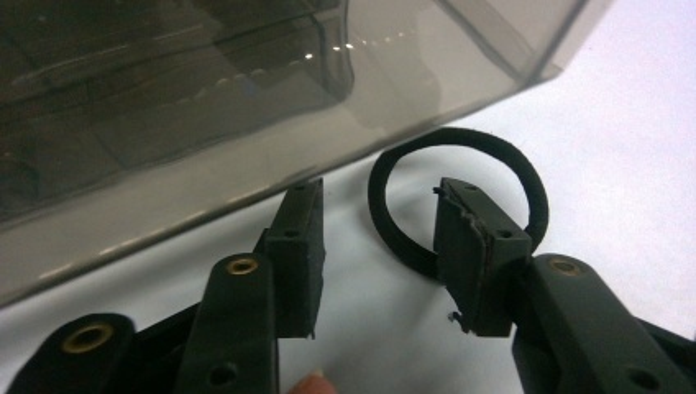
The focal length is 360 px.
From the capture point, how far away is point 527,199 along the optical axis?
12.0 centimetres

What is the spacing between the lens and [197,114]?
131 mm

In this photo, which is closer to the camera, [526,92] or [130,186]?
[130,186]

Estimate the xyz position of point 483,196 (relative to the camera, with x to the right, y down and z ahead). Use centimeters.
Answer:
(3.3, 0.0, 8.6)

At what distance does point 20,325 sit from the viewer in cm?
10.0

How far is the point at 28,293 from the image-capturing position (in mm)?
105

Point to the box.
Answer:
(164, 107)

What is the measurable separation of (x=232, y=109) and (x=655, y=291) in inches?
5.96

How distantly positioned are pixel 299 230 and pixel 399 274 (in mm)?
44

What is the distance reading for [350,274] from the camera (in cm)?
10.8

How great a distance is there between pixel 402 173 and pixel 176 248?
0.079m

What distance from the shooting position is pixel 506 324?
72 millimetres

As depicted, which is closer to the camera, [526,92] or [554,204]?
[554,204]

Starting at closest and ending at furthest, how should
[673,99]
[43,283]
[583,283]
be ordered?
1. [583,283]
2. [43,283]
3. [673,99]

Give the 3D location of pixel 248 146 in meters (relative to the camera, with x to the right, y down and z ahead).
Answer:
(-0.036, -0.019, 0.131)

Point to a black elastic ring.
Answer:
(460, 135)

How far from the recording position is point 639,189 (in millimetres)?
123

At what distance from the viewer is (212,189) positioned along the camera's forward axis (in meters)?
0.122

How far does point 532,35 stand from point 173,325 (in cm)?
18.2
